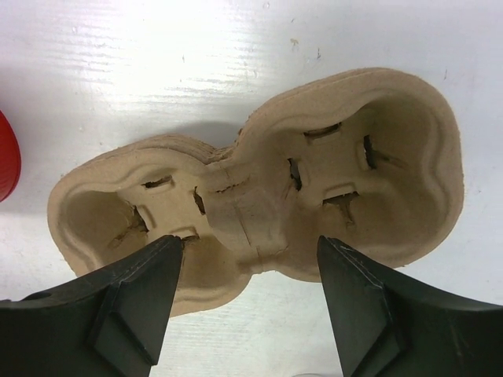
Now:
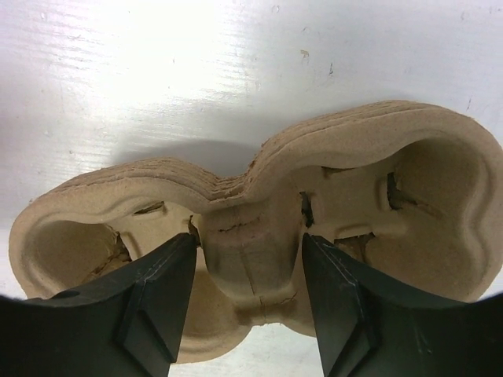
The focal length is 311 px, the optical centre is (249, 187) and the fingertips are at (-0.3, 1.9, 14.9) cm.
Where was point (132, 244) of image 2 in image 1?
[147, 216]
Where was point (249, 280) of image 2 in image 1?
[245, 233]
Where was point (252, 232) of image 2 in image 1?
[243, 190]
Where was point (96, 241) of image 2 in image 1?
[116, 213]
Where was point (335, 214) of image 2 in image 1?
[321, 177]
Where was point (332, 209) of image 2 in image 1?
[317, 172]
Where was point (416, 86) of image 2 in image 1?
[396, 62]
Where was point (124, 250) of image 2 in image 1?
[141, 221]
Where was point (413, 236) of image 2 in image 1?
[389, 190]
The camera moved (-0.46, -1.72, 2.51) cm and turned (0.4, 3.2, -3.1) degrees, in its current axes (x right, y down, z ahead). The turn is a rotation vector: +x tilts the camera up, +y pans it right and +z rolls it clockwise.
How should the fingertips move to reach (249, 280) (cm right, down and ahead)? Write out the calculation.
Same point in image 1: (245, 233)
Lens distortion: small
Corrected for the turn = (245, 233) rotated by (-0.4, -3.2, 3.1) degrees = (225, 235)
Parallax in y = 235 - 280 = -45 px
Pixels from centre = 235 - 187 = 48 px
Depth = (focal length · move down - pixels from centre · move ahead) / parallax = (311 · (-1.72) - 48 · 2.51) / (-45) = (-534.92 - 120.48) / (-45) = -655.4 / (-45) = 14.6 cm
Right of the camera = (x - centre x) · depth / focal length = (249 - 249) · 14.6 / 311 = 0.0 cm
Down from the camera = (y - centre y) · depth / focal length = (280 - 187) · 14.6 / 311 = 4.4 cm
From the fingertips = (right, down, depth) - fingertips = (0.0, 4.4, 14.6) - (-0.3, 1.9, 14.9) = (0.3, 2.5, -0.3) cm
Would the fingertips close on that exact spot? maybe
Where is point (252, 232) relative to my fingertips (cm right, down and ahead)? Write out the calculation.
Same point in image 1: (243, 190)
Lens distortion: small
Corrected for the turn = (243, 190) rotated by (-0.4, -3.2, 3.1) degrees = (225, 191)
Parallax in y = 191 - 232 = -41 px
Pixels from centre = 191 - 187 = 4 px
Depth = (focal length · move down - pixels from centre · move ahead) / parallax = (311 · (-1.72) - 4 · 2.51) / (-41) = (-534.92 - 10.04) / (-41) = -544.96 / (-41) = 13.3 cm
Right of the camera = (x - centre x) · depth / focal length = (252 - 249) · 13.3 / 311 = 0.1 cm
Down from the camera = (y - centre y) · depth / focal length = (232 - 187) · 13.3 / 311 = 1.9 cm
From the fingertips = (right, down, depth) - fingertips = (0.1, 1.9, 13.3) - (-0.3, 1.9, 14.9) = (0.4, 0.0, -1.6) cm
Would the fingertips close on that exact spot? maybe
